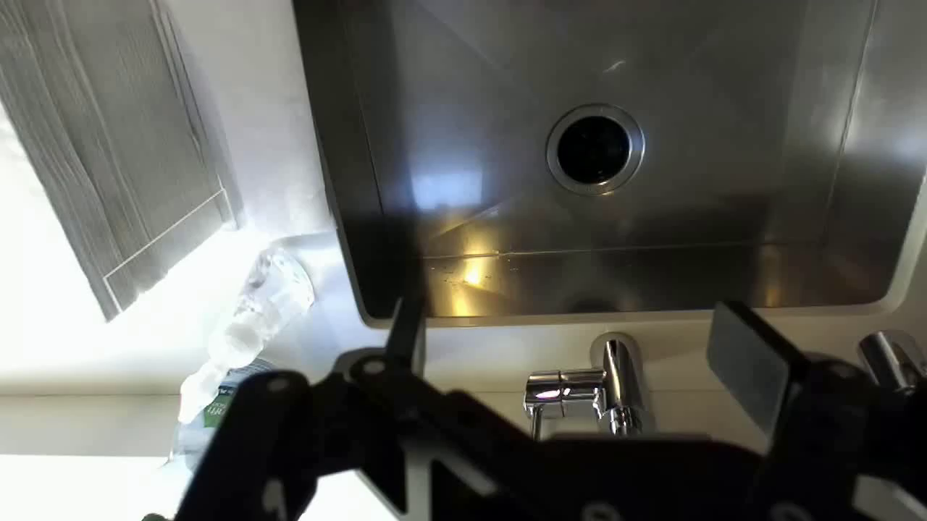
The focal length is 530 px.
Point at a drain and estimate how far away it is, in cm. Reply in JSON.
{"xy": [597, 138], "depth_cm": 65.5}
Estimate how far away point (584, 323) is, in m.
0.578
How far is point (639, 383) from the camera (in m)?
0.531
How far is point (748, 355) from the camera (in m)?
0.140
